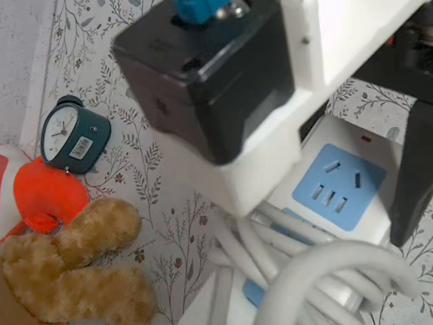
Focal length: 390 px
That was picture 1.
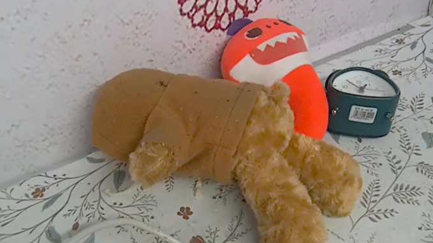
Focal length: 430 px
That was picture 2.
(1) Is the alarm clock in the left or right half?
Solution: right
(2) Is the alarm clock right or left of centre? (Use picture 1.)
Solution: left
